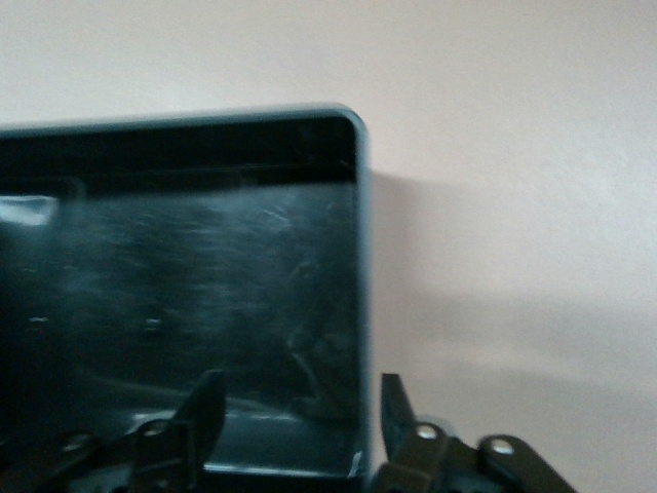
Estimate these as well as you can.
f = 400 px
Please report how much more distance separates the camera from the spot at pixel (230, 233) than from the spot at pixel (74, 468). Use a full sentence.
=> Along the optical axis, the spot at pixel (230, 233) is offset behind the spot at pixel (74, 468) by 176 millimetres.
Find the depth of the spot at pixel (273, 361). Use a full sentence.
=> The spot at pixel (273, 361) has a depth from the camera of 278 millimetres.
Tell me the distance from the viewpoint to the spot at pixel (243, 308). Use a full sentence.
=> In camera coordinates, the spot at pixel (243, 308) has a depth of 279 millimetres.
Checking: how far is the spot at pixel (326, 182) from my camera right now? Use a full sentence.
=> The depth of the spot at pixel (326, 182) is 262 millimetres.
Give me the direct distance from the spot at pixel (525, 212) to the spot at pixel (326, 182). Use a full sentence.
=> The spot at pixel (525, 212) and the spot at pixel (326, 182) are 130 millimetres apart.
